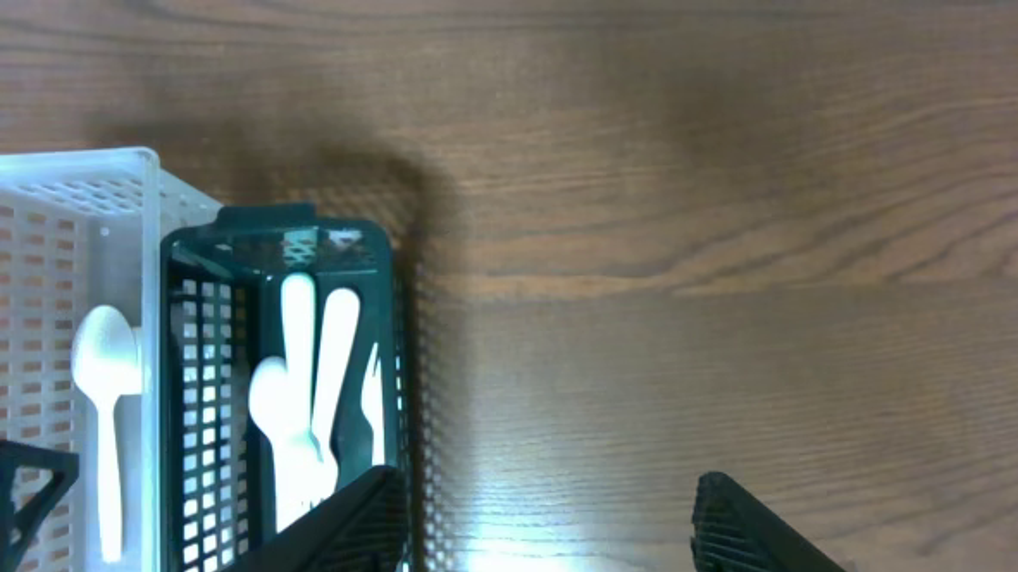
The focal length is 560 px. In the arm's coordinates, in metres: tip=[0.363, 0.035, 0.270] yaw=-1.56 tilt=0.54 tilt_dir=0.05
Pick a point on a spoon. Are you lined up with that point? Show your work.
Spoon: pixel (105, 345)
Spot straight below the gripper: (557, 405)
Offset right in the image ≈ -0.303 m
Offset up in the image ≈ 0.037 m
Image right, in the arm's axes = (cos(yaw), sin(yaw)) = (cos(-1.56), sin(-1.56)) = (0.011, -1.000)
Image up, in the arm's axes = (-sin(yaw), cos(yaw)) = (1.000, 0.011)
Move = offset right × image right + offset up × image up = -0.303 × (0.011, -1.000) + 0.037 × (1.000, 0.011) = (0.034, 0.303) m
Target = tip + move = (0.363, 0.035) + (0.034, 0.303) = (0.397, 0.338) m
Distance to move = √(0.034² + 0.303²) = 0.305 m
Lined up (within 0.02 m)? 0.305 ≥ 0.02, so no
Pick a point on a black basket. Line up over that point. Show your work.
Black basket: pixel (228, 259)
Spot straight below the gripper: (557, 405)
Offset right in the image ≈ -0.195 m
Offset up in the image ≈ 0.087 m
Image right, in the arm's axes = (cos(yaw), sin(yaw)) = (cos(-1.56), sin(-1.56)) = (0.011, -1.000)
Image up, in the arm's axes = (-sin(yaw), cos(yaw)) = (1.000, 0.011)
Move = offset right × image right + offset up × image up = -0.195 × (0.011, -1.000) + 0.087 × (1.000, 0.011) = (0.085, 0.196) m
Target = tip + move = (0.363, 0.035) + (0.085, 0.196) = (0.448, 0.231) m
Distance to move = √(0.085² + 0.196²) = 0.214 m
Lined up to begin with (within 0.02 m)? 0.214 ≥ 0.02, so no
